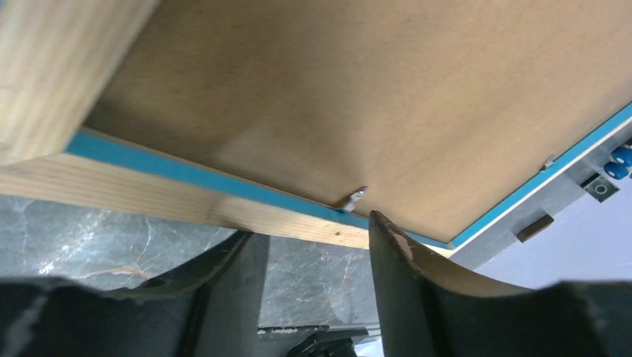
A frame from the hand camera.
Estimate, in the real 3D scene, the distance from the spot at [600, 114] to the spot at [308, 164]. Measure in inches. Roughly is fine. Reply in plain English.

That's roughly 10in.

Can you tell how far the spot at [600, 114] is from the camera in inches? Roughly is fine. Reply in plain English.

I'd say 9in.

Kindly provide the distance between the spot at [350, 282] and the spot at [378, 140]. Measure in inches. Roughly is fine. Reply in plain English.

My estimate is 8in.

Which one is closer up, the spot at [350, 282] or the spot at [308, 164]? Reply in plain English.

The spot at [308, 164], it seems.

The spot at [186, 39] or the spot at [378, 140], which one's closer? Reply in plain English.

The spot at [186, 39] is closer.

